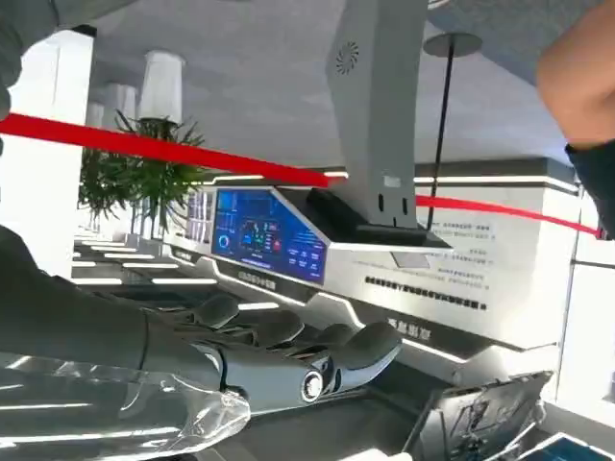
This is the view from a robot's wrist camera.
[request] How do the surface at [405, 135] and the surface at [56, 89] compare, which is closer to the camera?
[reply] That's the surface at [405, 135].
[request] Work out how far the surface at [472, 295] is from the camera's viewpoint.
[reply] Roughly 16.6 feet from the viewpoint.
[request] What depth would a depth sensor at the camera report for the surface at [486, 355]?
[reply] Depth: 15.9 feet.
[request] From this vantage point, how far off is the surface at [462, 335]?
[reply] 16.8 feet.
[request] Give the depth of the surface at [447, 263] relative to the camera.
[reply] Estimated at 17.3 feet.
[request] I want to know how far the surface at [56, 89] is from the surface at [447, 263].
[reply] Estimated: 14.9 feet.
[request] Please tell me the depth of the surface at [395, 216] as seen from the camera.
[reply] The camera is 3.8 feet from the surface at [395, 216].
